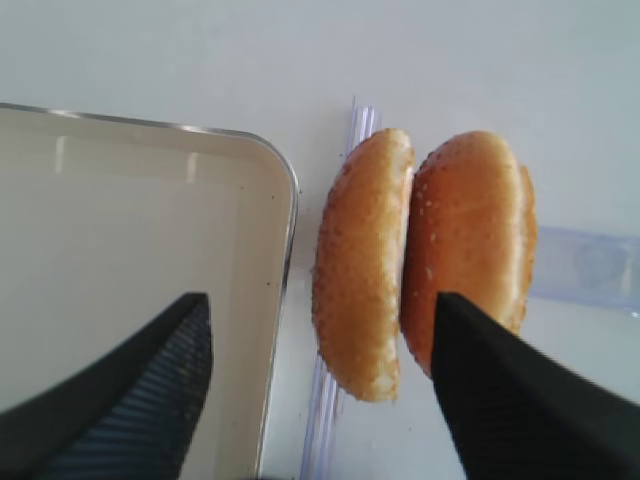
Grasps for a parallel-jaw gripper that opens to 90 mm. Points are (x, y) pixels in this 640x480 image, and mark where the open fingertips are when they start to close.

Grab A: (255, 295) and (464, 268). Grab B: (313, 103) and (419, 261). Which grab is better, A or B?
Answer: A

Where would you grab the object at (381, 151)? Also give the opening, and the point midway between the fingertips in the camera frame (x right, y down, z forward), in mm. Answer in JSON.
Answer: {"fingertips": [[284, 254], [433, 264]], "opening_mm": 49, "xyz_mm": [11, 11, 159]}

